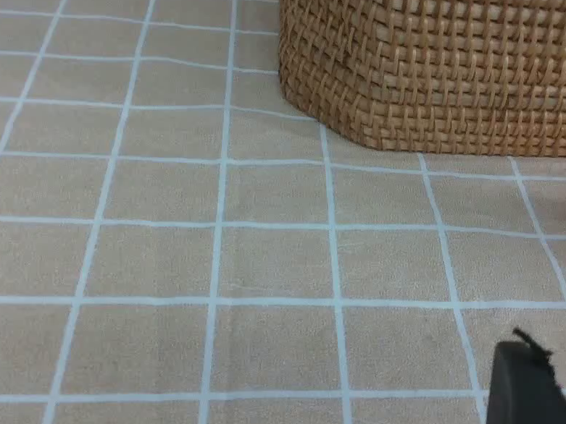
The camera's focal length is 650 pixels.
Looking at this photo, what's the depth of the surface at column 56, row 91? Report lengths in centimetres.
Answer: 33.9
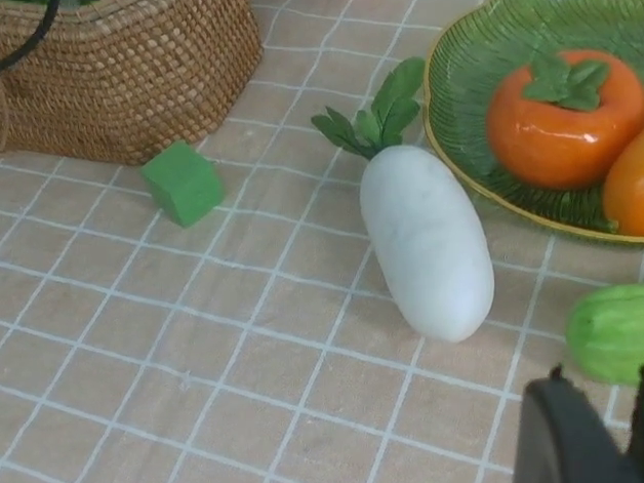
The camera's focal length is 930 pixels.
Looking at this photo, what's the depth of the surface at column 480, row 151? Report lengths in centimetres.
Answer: 57.7
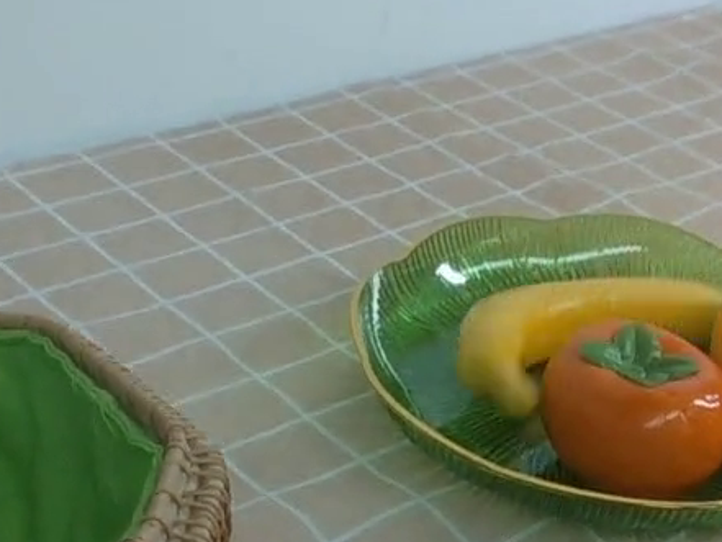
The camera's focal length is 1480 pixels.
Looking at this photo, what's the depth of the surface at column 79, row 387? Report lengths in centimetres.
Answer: 46.9
